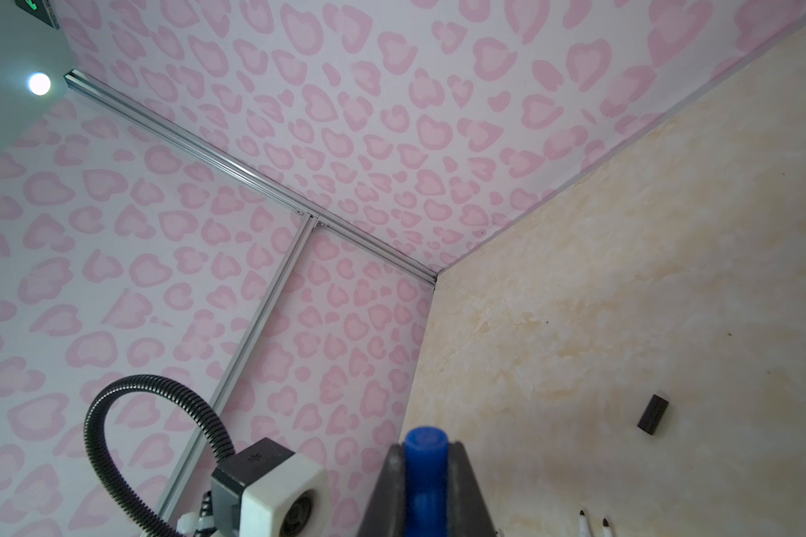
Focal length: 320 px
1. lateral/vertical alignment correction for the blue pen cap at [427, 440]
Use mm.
2 mm to the right; 10 mm up
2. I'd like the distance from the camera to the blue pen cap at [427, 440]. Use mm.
approx. 89 mm
